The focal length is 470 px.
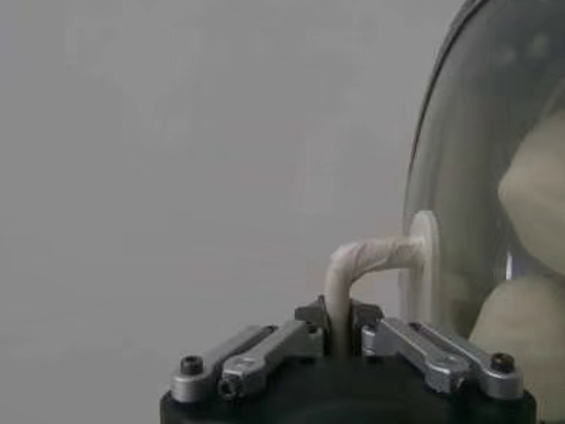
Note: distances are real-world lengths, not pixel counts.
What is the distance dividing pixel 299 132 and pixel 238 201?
4.06 inches

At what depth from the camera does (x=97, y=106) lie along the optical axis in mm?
519

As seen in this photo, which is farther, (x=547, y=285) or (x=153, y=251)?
(x=153, y=251)

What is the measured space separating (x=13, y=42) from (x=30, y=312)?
0.292m

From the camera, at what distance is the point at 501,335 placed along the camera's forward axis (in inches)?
9.58

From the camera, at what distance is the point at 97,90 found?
0.519 meters

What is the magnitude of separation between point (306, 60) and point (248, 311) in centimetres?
28.8

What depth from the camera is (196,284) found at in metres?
0.532

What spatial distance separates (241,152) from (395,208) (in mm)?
186

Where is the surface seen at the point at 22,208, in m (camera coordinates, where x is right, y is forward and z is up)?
(-0.279, 0.519, 0.004)

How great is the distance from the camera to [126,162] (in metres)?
0.524

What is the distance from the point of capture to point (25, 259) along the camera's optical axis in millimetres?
522

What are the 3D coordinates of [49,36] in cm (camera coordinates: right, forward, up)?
(-25.2, 51.6, 18.9)

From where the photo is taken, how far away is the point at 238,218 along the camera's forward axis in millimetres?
530

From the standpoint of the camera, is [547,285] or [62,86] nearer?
[547,285]

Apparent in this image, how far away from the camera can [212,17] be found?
1.709ft

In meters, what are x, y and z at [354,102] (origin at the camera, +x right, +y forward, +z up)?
(0.081, 0.527, 0.124)

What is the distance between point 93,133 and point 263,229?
212 mm

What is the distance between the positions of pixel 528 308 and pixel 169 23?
1.499 ft

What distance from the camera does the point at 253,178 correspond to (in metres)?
0.529
